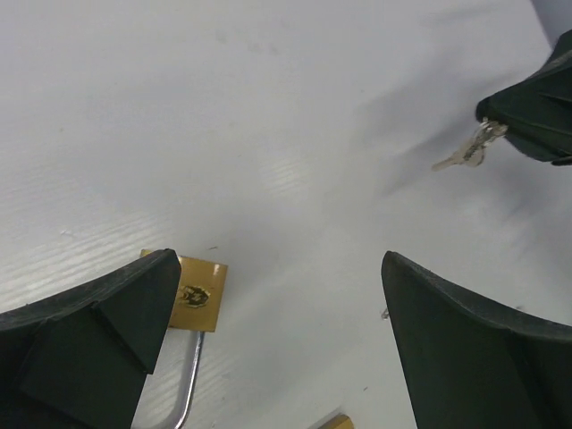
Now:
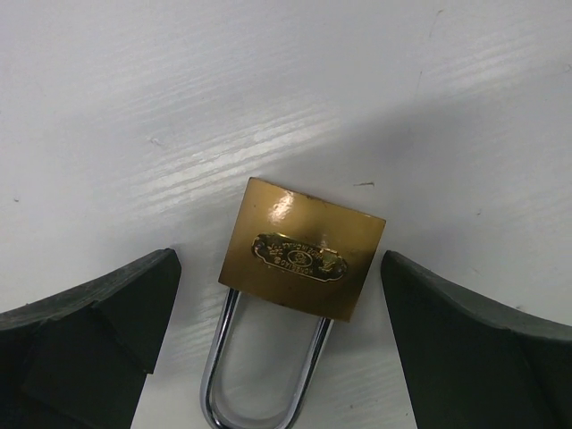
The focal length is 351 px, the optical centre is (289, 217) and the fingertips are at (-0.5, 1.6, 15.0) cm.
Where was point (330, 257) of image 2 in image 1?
[198, 291]
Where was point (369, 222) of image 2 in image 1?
[218, 268]
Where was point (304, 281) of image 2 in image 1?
[184, 308]
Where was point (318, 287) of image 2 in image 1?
[193, 311]
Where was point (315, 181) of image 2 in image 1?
[183, 249]
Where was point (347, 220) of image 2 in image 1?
[205, 267]
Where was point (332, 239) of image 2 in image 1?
[197, 279]
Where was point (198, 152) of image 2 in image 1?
[101, 238]
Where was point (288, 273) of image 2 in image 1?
[173, 305]
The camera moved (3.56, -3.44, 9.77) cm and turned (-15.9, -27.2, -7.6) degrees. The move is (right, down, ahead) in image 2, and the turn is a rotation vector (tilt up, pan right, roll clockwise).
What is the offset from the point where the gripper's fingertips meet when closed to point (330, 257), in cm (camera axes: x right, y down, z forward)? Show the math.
In image 1: (198, 291)
Lens distortion: small
Corrected for the turn = (198, 291) rotated by (15.9, 27.2, 7.6) degrees = (366, 190)
Disparity in y = 190 - 257 = -67 px
Pixels from centre = 190 - 217 = -27 px
Depth = (focal length × move down - pixels from centre × move ahead) / disparity = (351 × (-3.44) - (-27) × 9.77) / (-67) = (-1207.44 - (-263.79)) / (-67) = -943.65 / (-67) = 14.1 cm
Right of the camera = (x - centre x) × depth / focal length = (330 - 289) × 14.1 / 351 = 1.6 cm
Down from the camera = (y - centre y) × depth / focal length = (257 - 217) × 14.1 / 351 = 1.6 cm
Offset = (right, down, depth) - fingertips = (1.6, 1.6, 14.1) - (-0.5, 1.6, 15.0) = (2.1, 0.0, -0.9) cm
Would closing now pinch that exact spot? maybe
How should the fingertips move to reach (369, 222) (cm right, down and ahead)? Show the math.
In image 1: (218, 268)
Lens distortion: small
Corrected for the turn = (218, 268) rotated by (15.9, 27.2, 7.6) degrees = (389, 170)
Disparity in y = 170 - 222 = -52 px
Pixels from centre = 170 - 217 = -47 px
Depth = (focal length × move down - pixels from centre × move ahead) / disparity = (351 × (-3.44) - (-47) × 9.77) / (-52) = (-1207.44 - (-459.19)) / (-52) = -748.25 / (-52) = 14.4 cm
Right of the camera = (x - centre x) × depth / focal length = (369 - 289) × 14.4 / 351 = 3.3 cm
Down from the camera = (y - centre y) × depth / focal length = (222 - 217) × 14.4 / 351 = 0.2 cm
Offset = (right, down, depth) - fingertips = (3.3, 0.2, 14.4) - (-0.5, 1.6, 15.0) = (3.8, -1.4, -0.6) cm
Would closing now pinch that exact spot? maybe
